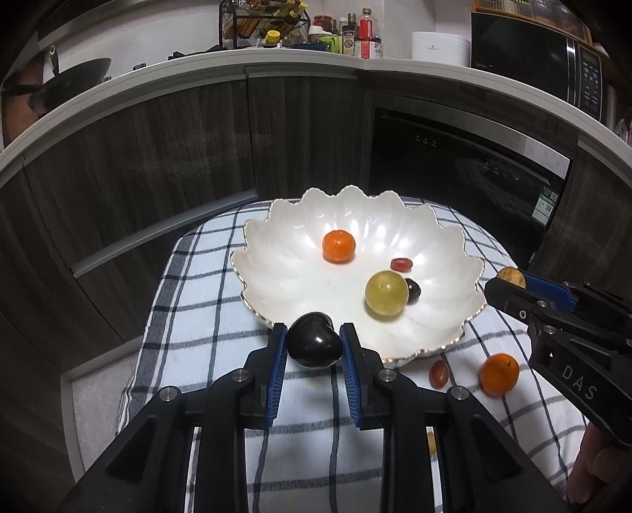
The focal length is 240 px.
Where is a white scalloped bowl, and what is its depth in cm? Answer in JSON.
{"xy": [277, 276], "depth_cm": 28.8}
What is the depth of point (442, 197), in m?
0.587
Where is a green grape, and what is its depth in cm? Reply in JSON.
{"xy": [386, 292], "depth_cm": 23.3}
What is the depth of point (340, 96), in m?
0.586
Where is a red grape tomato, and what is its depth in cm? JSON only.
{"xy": [401, 264], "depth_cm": 30.3}
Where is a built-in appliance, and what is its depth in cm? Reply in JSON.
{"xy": [466, 166], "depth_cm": 47.9}
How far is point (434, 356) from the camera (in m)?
0.222
